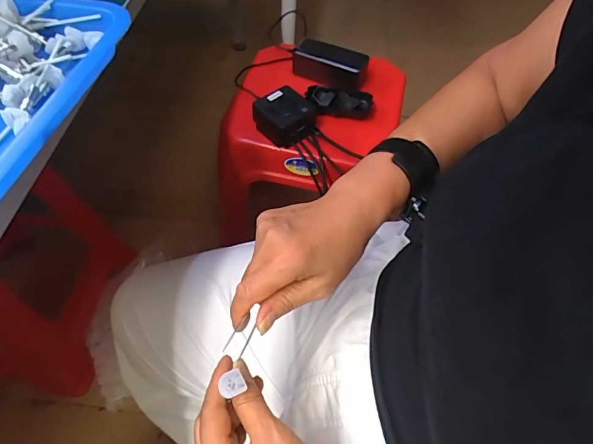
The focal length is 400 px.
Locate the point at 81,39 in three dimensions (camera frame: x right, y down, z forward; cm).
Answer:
(-18.3, -15.5, 33.2)

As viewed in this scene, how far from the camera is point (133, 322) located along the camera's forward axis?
19.52 inches

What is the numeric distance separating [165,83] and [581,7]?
132.3 centimetres

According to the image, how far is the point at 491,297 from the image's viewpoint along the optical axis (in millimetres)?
229

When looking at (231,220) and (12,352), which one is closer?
(12,352)

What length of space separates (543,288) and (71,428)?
3.079 ft

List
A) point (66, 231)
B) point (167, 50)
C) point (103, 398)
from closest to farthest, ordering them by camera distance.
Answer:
point (103, 398) < point (66, 231) < point (167, 50)

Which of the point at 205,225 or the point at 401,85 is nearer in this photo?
the point at 401,85

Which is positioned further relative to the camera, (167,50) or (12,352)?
(167,50)

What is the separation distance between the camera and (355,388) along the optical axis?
33.4cm

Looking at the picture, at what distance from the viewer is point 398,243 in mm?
441

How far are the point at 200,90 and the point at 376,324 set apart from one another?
1.344m

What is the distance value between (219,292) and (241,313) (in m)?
0.170

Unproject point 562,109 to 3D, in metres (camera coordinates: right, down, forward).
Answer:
(0.173, -0.074, 0.266)

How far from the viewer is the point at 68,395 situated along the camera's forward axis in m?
0.851

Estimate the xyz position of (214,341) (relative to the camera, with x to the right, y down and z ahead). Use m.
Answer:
(-0.092, 0.133, 0.451)

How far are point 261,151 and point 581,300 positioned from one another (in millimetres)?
510

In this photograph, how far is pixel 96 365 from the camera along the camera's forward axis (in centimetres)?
84.8

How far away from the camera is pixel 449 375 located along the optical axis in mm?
224

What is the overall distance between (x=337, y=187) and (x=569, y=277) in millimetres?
185

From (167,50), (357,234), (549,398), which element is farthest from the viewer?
(167,50)

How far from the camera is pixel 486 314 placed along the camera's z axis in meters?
0.226

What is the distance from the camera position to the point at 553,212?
9.06 inches
